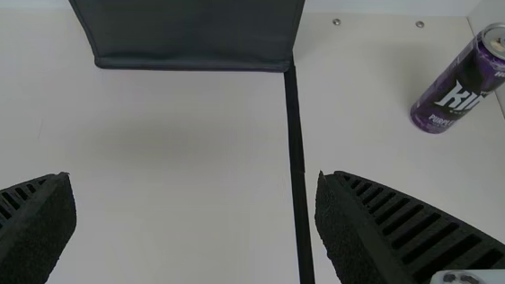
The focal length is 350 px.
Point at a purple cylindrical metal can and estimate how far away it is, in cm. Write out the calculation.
Pixel: (478, 70)
Opposite edges: (450, 65), (485, 96)
Span in the image = √((485 - 450)² + (96 - 65)²) = 47 px
Real span ≈ 5.3 cm
Depth = focal length × real span / span in the image = 350 × 5.3 / 47 = 39.5 cm
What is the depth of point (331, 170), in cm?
47.5
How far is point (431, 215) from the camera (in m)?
0.083
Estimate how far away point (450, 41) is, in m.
0.576
